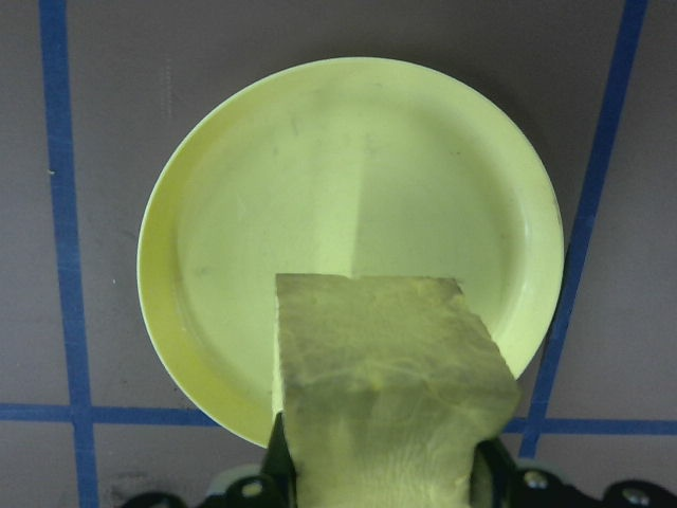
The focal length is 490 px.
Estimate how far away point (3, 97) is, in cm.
19.7
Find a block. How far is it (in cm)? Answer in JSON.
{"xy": [385, 381], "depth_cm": 11.6}
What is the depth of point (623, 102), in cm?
21.8
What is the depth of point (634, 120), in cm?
22.1
